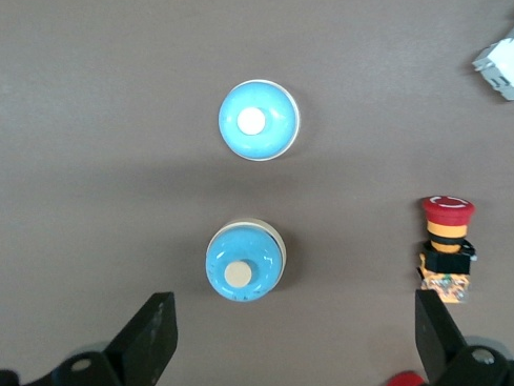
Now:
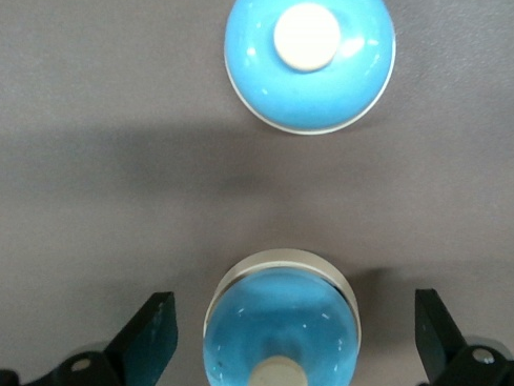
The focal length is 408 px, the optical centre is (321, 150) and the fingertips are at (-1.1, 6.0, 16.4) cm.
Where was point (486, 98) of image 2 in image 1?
[348, 143]
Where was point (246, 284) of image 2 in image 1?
[227, 232]
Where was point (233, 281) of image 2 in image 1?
[221, 231]
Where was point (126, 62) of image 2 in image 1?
[170, 125]
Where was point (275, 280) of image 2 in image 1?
[241, 230]
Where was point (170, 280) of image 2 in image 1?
[190, 235]
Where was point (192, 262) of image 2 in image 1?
[203, 225]
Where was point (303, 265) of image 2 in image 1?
[256, 224]
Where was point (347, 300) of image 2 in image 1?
[276, 242]
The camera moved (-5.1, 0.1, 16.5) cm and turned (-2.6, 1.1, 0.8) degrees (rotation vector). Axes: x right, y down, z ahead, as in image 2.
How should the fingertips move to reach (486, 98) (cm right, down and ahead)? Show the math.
Match in image 1: (348, 143)
Lens distortion: small
With the camera's turn undone = (348, 143) rotated by (2.6, -1.1, -0.8) degrees = (340, 124)
Shift in x = 340 - 486 = -146 px
Pixels from centre = 340 - 321 = 19 px
Depth = (focal length * move right - pixels from centre * move ahead) / shift = (408 * (-5.1) - 19 * 16.5) / (-146) = (-2080.8 - 313.5) / (-146) = -2394.3 / (-146) = 16.4 cm
Right of the camera = (x - centre x) * depth / focal length = (486 - 321) * 16.4 / 408 = 6.6 cm
Down from the camera = (y - centre y) * depth / focal length = (98 - 150) * 16.4 / 408 = -2.1 cm
From the fingertips = (right, down, depth) - fingertips = (6.6, -2.1, 16.4) - (-1.1, 6.0, 16.4) = (7.7, -8.1, 0.0) cm
Would closing now pinch that exact spot? no
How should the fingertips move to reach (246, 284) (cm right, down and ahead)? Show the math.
Match in image 1: (227, 232)
Lens distortion: small
With the camera's turn undone = (227, 232) rotated by (2.6, -1.1, -0.8) degrees = (221, 215)
Shift in y = 215 - 284 = -69 px
Pixels from centre = 215 - 150 = 65 px
Depth = (focal length * move down - pixels from centre * move ahead) / shift = (408 * 0.1 - 65 * 16.5) / (-69) = (40.8 - 1072.5) / (-69) = -1031.7 / (-69) = 15.0 cm
Right of the camera = (x - centre x) * depth / focal length = (246 - 321) * 15.0 / 408 = -2.8 cm
Down from the camera = (y - centre y) * depth / focal length = (284 - 150) * 15.0 / 408 = 4.9 cm
From the fingertips = (right, down, depth) - fingertips = (-2.8, 4.9, 15.0) - (-1.1, 6.0, 16.4) = (-1.7, -1.1, -1.4) cm
Would closing now pinch that exact spot? maybe
